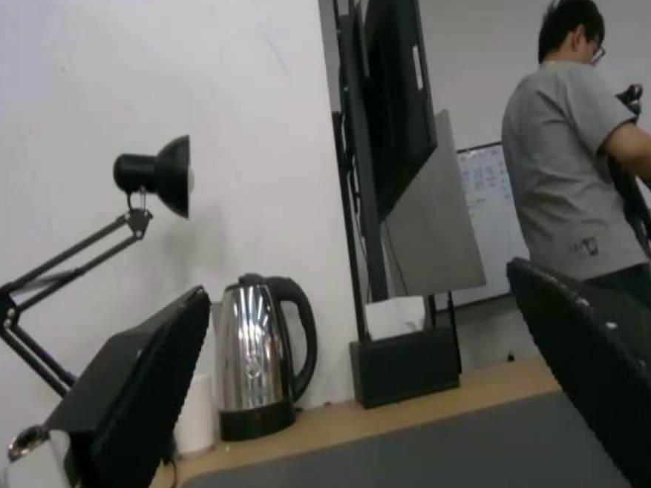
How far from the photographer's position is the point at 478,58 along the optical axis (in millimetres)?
3031

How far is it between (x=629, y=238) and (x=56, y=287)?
59.35 inches

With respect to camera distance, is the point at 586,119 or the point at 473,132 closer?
the point at 586,119

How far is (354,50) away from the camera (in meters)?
1.040

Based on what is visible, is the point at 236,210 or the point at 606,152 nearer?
the point at 236,210

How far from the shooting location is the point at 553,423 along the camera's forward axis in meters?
0.437

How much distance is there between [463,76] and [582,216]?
210.3cm

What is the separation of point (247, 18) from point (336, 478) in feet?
2.707

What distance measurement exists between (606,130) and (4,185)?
1652mm

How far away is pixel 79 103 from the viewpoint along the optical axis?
0.861 meters

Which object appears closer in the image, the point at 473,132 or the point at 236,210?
the point at 236,210

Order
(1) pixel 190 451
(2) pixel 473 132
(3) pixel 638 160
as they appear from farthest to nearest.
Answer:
(2) pixel 473 132, (3) pixel 638 160, (1) pixel 190 451

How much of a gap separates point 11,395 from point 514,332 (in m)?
3.155

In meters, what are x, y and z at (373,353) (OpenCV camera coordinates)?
(0.093, 0.157, 0.687)

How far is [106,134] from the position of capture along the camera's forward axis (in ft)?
2.800

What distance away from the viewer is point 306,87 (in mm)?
885

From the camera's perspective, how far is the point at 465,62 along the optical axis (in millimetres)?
3029

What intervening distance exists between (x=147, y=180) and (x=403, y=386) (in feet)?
1.816

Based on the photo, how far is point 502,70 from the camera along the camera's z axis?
301.5 centimetres

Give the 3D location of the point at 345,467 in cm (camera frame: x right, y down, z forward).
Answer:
(2.4, 20.2, 43.0)

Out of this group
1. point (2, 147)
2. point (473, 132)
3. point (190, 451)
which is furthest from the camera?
point (473, 132)

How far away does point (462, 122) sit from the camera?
9.691 feet

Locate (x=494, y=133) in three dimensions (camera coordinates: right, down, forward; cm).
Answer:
(138.0, -67.9, 294.9)
